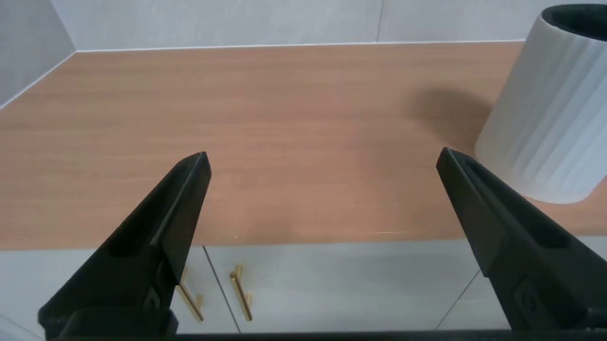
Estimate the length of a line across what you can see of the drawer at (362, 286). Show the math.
Physical size ≈ 37.0 cm
Edge pixels: (224, 290), (467, 284)
Apparent size = √((467 - 224)² + (290 - 284)²) = 243 px
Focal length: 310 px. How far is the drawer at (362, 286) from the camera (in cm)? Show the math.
Depth = focal length × physical size / apparent size = 310 × 37.0 / 243 = 47.2 cm
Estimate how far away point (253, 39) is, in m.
0.770
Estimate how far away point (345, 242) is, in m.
0.350
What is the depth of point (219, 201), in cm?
39.2
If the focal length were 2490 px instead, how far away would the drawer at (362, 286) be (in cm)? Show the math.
Depth = focal length × physical size / apparent size = 2490 × 37.0 / 243 = 379.1 cm
